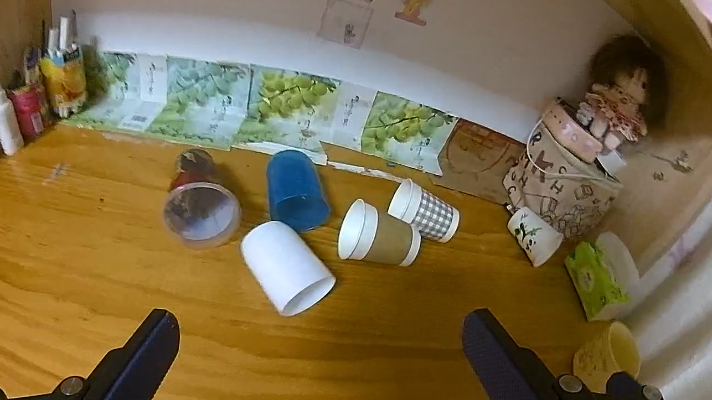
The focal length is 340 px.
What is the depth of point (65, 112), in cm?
46.7
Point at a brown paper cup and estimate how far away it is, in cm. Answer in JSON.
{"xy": [370, 235], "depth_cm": 37.0}
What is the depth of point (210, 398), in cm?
26.5
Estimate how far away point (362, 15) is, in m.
0.442
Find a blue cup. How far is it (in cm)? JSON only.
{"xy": [296, 200], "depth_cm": 38.8}
